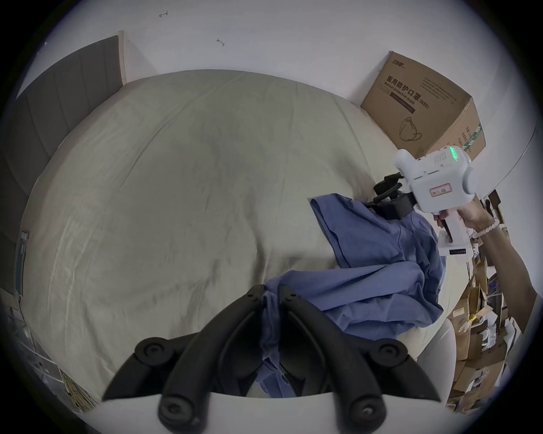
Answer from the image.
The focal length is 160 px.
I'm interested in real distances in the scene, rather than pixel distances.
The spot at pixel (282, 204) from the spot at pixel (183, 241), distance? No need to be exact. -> 14 centimetres
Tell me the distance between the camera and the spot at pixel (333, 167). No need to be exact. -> 31 centimetres
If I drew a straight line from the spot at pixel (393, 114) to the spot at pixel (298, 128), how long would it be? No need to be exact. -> 71 centimetres
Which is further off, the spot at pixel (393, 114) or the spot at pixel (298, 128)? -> the spot at pixel (393, 114)
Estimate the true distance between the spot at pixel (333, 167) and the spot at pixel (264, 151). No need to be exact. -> 14 centimetres
